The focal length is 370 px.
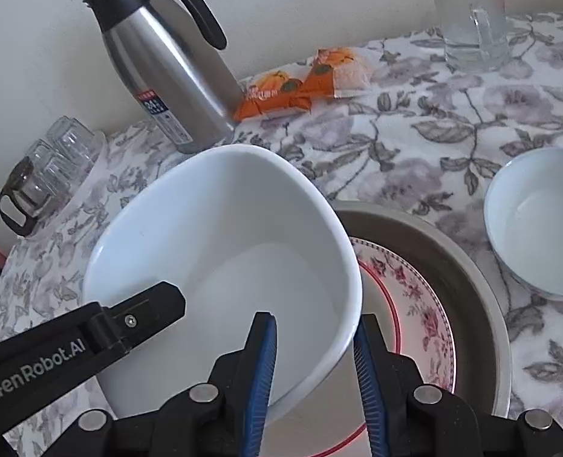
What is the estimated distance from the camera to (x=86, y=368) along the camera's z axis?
85 millimetres

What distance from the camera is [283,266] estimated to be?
0.591 ft

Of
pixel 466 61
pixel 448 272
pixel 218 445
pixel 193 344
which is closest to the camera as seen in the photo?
pixel 218 445

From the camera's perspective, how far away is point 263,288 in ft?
0.594

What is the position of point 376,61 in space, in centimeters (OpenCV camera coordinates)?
(11.7, -21.1, 42.6)

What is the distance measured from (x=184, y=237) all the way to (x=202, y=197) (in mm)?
24

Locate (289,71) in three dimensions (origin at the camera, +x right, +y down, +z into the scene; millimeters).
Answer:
(8, -200, 445)

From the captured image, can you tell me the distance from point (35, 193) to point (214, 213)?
0.640 meters

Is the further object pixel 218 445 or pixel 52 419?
pixel 52 419

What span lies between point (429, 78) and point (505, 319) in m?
0.289

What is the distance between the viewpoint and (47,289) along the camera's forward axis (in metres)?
0.499

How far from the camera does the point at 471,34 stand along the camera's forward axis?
31.6 centimetres

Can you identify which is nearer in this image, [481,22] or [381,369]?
[381,369]

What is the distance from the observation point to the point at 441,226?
276 millimetres

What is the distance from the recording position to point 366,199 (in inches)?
12.83

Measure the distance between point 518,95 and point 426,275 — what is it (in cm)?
24.7

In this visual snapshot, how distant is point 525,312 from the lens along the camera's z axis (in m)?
0.208
